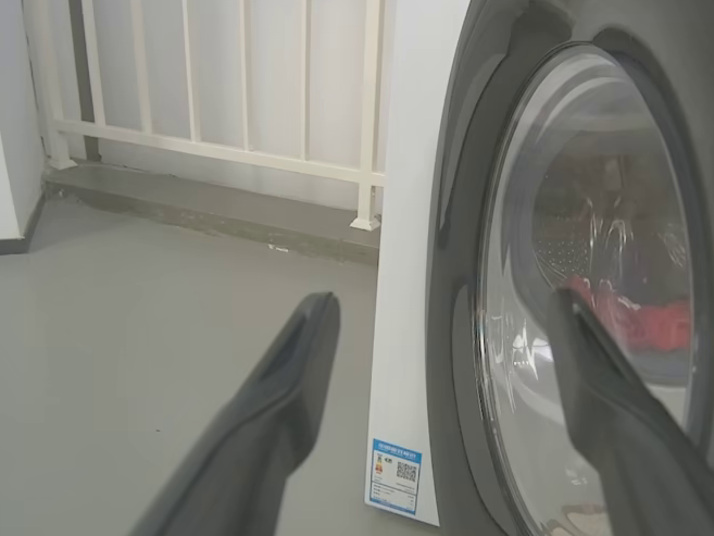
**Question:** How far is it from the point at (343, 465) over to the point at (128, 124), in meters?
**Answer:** About 1.447 m

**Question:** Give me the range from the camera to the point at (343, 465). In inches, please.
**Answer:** About 33.4 in

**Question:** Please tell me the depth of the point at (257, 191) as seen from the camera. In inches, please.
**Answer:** About 74.1 in

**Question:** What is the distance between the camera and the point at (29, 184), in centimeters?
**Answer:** About 175.1 cm

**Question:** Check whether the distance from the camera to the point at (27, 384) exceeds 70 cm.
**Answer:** Yes

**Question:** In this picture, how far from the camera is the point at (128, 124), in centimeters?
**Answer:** About 183.7 cm

